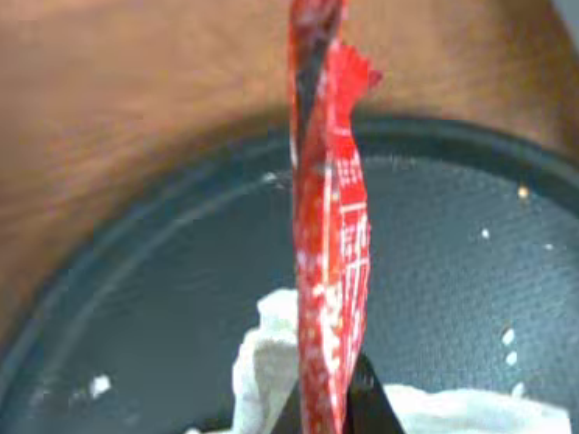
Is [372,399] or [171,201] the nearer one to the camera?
[372,399]

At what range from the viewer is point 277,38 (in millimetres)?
243

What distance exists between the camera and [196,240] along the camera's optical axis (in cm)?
23.0

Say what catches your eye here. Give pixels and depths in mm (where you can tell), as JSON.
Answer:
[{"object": "red crinkled wrapper", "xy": [330, 232]}, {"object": "round black tray", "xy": [576, 308], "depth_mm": 224}, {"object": "white crumpled tissue", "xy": [469, 431]}]

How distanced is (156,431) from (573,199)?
213 mm

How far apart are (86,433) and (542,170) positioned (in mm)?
229

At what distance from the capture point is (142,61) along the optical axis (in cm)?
24.4

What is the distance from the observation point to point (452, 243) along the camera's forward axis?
0.228m

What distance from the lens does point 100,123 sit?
24.1 cm

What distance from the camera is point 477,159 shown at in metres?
0.224

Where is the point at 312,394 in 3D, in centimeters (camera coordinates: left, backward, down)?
(-0.3, -7.1, 2.5)

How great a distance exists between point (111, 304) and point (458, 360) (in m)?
0.155

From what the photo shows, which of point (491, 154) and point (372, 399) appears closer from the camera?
point (372, 399)

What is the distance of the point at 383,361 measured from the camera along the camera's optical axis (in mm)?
224

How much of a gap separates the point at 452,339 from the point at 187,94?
16.7 cm

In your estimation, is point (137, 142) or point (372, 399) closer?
point (372, 399)

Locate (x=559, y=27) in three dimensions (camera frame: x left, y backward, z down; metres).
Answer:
(-0.137, -0.239, -0.096)

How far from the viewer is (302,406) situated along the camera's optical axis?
72 mm
